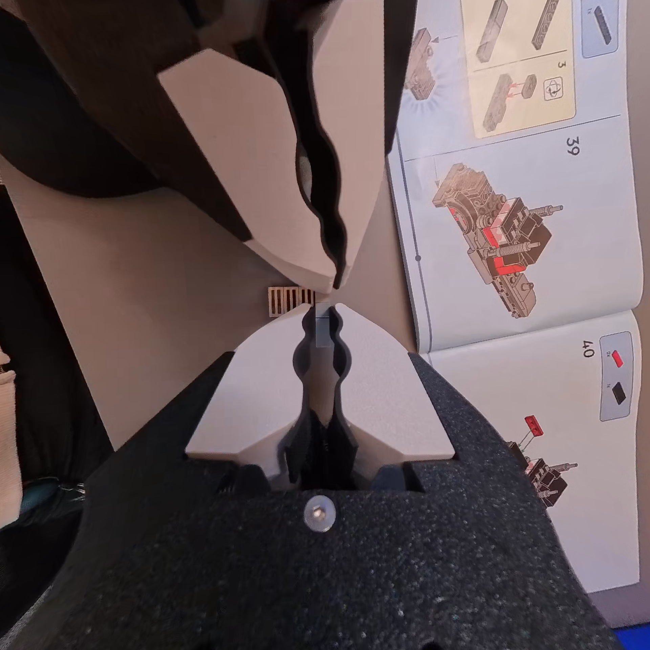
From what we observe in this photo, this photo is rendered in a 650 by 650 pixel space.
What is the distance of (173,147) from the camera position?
2.43 inches

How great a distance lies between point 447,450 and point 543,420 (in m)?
0.150

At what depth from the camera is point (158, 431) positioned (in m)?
0.068

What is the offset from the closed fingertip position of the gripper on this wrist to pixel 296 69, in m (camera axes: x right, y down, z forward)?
(-0.006, -0.059, -0.073)

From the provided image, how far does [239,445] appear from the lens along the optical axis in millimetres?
65

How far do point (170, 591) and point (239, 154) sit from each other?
8.9cm

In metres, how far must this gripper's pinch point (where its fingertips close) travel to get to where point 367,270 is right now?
0.035

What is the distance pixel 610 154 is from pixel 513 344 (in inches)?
4.33

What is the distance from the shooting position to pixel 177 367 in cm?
16.0

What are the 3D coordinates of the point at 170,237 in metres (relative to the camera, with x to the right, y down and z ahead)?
(-0.084, -0.048, 0.148)

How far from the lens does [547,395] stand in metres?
0.165

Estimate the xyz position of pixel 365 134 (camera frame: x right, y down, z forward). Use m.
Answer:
(0.013, -0.062, 0.088)

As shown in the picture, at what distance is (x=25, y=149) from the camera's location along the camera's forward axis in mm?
124

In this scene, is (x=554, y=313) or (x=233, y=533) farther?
(x=554, y=313)

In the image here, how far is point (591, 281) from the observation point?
15.3 cm

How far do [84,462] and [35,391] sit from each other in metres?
0.080

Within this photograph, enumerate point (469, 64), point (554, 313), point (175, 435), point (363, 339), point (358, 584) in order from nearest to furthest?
1. point (358, 584)
2. point (175, 435)
3. point (363, 339)
4. point (469, 64)
5. point (554, 313)

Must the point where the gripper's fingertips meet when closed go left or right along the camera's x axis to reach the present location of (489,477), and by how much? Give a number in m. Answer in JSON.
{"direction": "right", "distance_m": 0.038}

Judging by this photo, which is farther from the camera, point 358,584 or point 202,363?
point 202,363

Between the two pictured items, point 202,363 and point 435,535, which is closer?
point 435,535

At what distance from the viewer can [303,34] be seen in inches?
2.72

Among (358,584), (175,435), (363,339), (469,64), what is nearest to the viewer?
(358,584)

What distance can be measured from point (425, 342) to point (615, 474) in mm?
156

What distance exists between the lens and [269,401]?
7.7 cm

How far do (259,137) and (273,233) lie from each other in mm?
26

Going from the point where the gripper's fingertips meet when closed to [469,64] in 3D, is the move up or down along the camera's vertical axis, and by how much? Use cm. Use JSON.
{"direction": "up", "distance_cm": 12.3}

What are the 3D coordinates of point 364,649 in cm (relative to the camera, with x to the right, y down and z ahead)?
(0.5, 4.4, 3.7)
